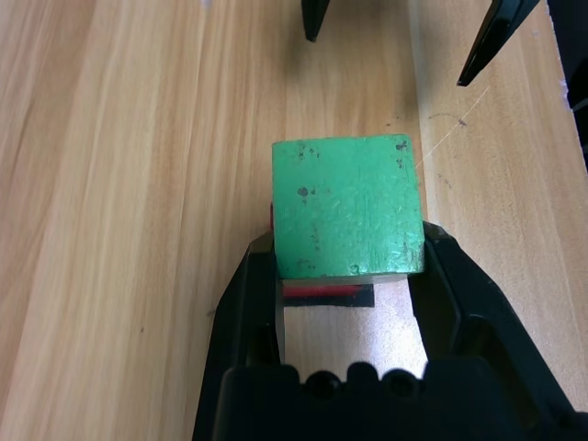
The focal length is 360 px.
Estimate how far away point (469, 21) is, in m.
0.24
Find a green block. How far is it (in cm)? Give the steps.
Position in the image: (348, 207)
Opposite edges: (273, 214), (420, 207)
Size in pixels = √((420 − 273)² + (214 − 207)²) = 147 px
Physical size ≈ 4.5 cm
Depth = focal length × physical size / size in pixels = 360 × 4.5 / 147 = 11.0 cm
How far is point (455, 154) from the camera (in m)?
0.21
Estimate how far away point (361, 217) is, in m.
0.11
